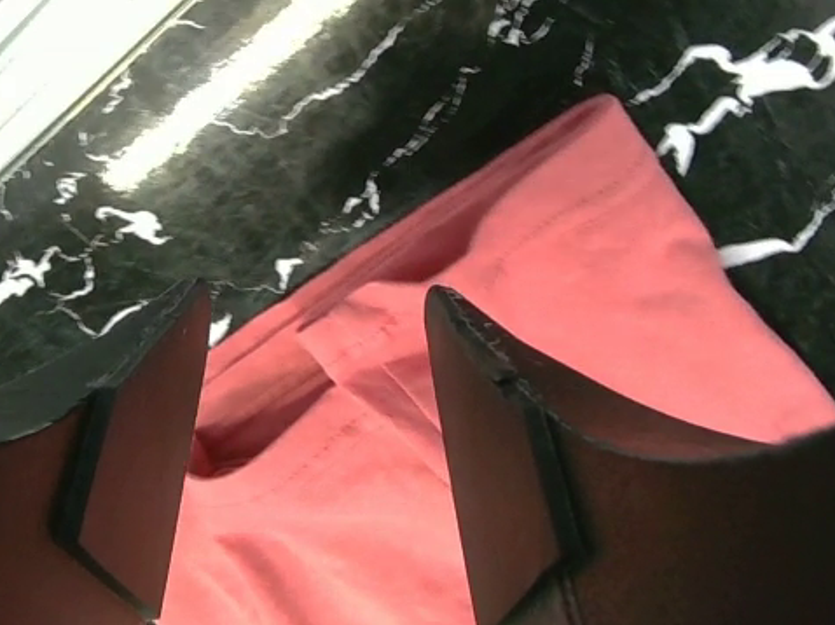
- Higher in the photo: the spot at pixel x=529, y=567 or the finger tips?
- the finger tips
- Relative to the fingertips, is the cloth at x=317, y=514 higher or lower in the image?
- lower
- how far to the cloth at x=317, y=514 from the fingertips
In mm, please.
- roughly 110 mm
